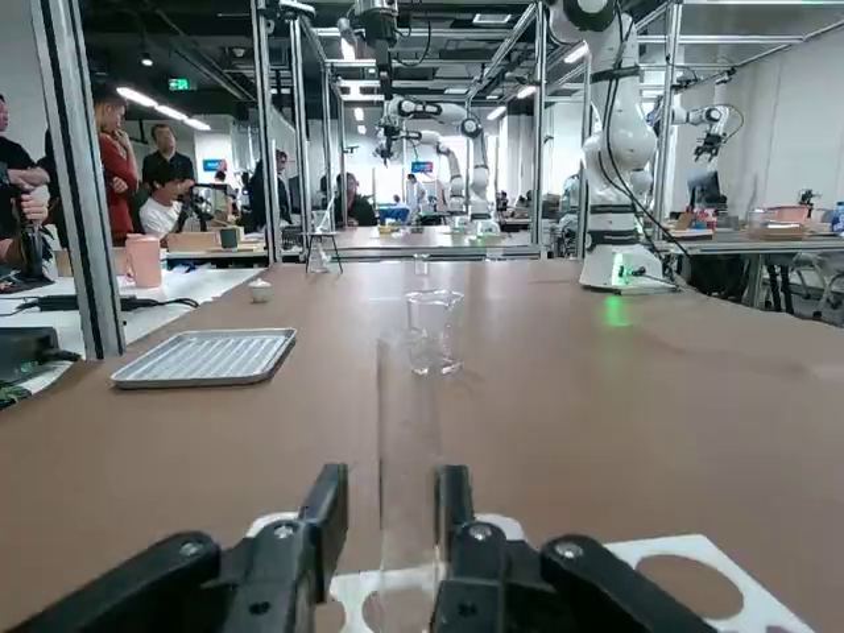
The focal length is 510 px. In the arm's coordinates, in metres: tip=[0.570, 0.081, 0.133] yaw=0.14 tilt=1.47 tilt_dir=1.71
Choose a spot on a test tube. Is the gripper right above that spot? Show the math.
Test tube: pixel (405, 463)
Where the gripper would land: (397, 489)
Gap right in the image ≈ 0.005 m
Gap up in the image ≈ -0.022 m (measured parallel to the ground, though from here the point appears above the landing spot)
Image right, in the arm's axes = (cos(yaw), sin(yaw)) = (cos(0.14), sin(0.14)) = (0.990, 0.140)
Image up, in the arm's axes = (-sin(yaw), cos(yaw)) = (-0.140, 0.990)
Move = gap right × image right + gap up × image up = 0.005 × (0.990, 0.140) + (-0.022) × (-0.140, 0.990) = (0.008, -0.021) m
New position = tip + move = (0.570, 0.081) + (0.008, -0.021) = (0.578, 0.060) m
Distance to move = √(0.008² + (-0.021)²) = 0.022 m
Lined up (within 0.02 m)? 0.022 ≥ 0.02, so no
